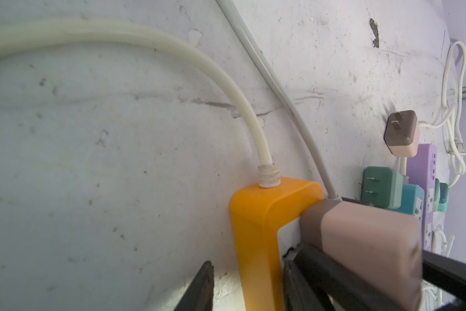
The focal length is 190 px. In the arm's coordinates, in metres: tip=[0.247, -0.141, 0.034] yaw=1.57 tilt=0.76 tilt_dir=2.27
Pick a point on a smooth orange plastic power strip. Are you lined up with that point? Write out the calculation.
Smooth orange plastic power strip: pixel (264, 209)
Where the gripper would land if lowered vertically: (226, 257)
Offset right in the image ≈ 0.004 m
Offset up in the image ≈ 0.031 m
Image right, in the arm's axes = (cos(yaw), sin(yaw)) = (cos(1.57), sin(1.57)) = (0.001, 1.000)
Image up, in the arm's axes = (-sin(yaw), cos(yaw)) = (-1.000, 0.001)
Move = offset right × image right + offset up × image up = 0.004 × (0.001, 1.000) + 0.031 × (-1.000, 0.001) = (-0.031, 0.004) m
Goal = tip + move = (0.247, -0.141) + (-0.031, 0.004) = (0.216, -0.137) m
Distance to move = √((-0.031)² + 0.004²) = 0.031 m
Lined up (within 0.02 m)? 0.031 ≥ 0.02, so no
